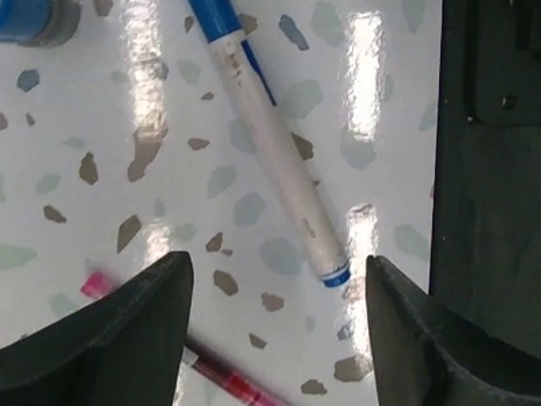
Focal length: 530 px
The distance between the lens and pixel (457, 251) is 23.7 cm.
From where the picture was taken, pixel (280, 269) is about 23.9 cm away.
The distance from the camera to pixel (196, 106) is 21.8 cm.
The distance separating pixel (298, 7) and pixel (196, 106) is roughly 5.8 cm.
